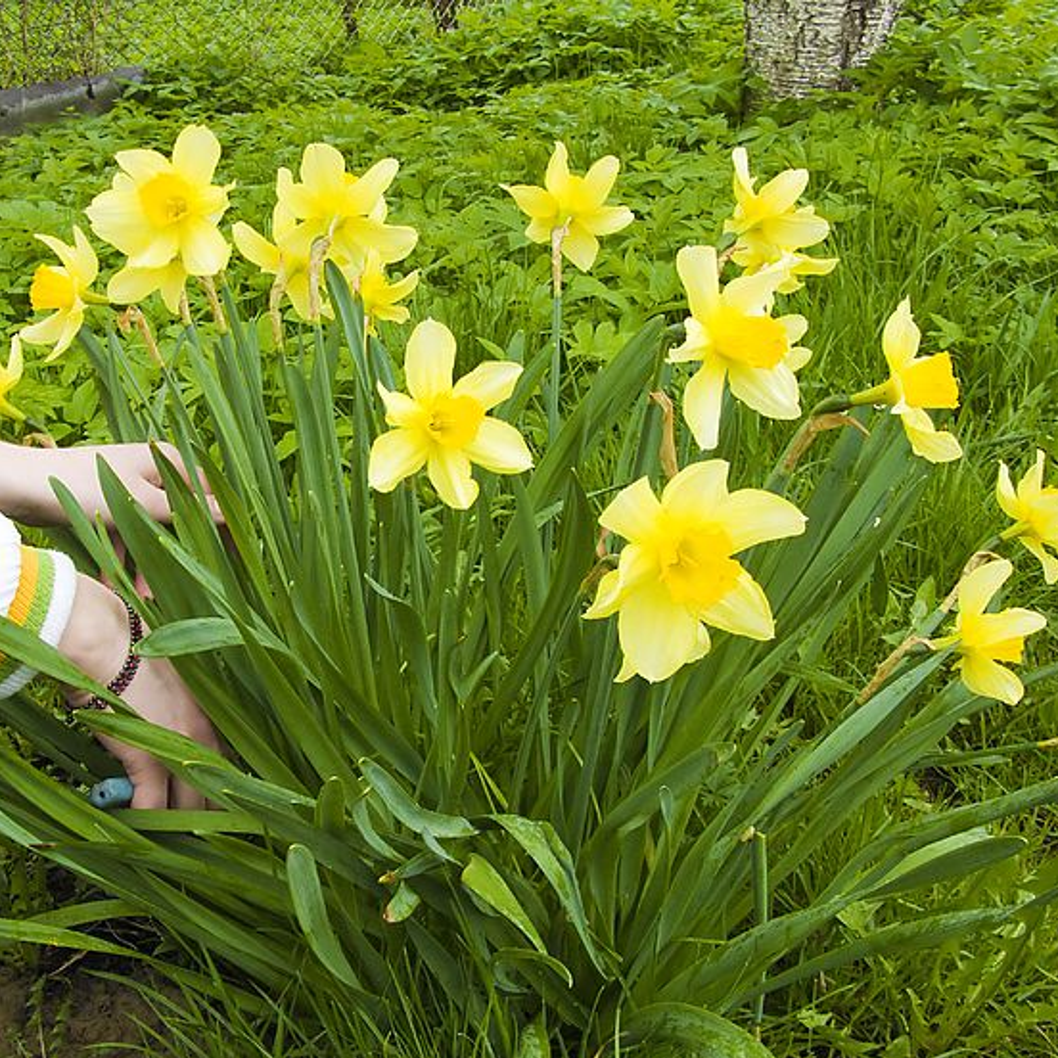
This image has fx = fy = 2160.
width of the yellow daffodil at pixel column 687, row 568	3.5 inches
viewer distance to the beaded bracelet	45.0 inches
